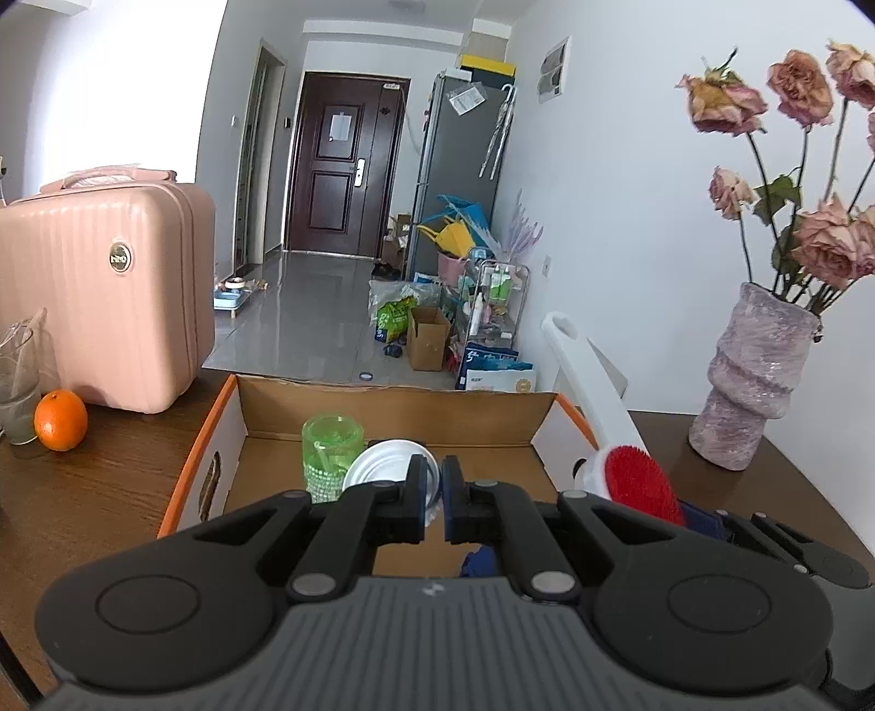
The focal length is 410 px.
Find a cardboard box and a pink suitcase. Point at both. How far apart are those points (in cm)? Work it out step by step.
Cardboard box: at (426, 327), depth: about 217.4 cm
Pink suitcase: at (110, 250), depth: about 27.0 cm
Difference in the image plane: about 26.4 cm
Depth difference = 217.4 - 27.0 = 190.4 cm
Total distance = sqrt(difference in the image plane^2 + depth difference^2) = sqrt(26.4^2 + 190.4^2) = 192.2 cm
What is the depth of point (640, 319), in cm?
105.8
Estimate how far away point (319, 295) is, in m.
3.25
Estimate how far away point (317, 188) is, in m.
4.17
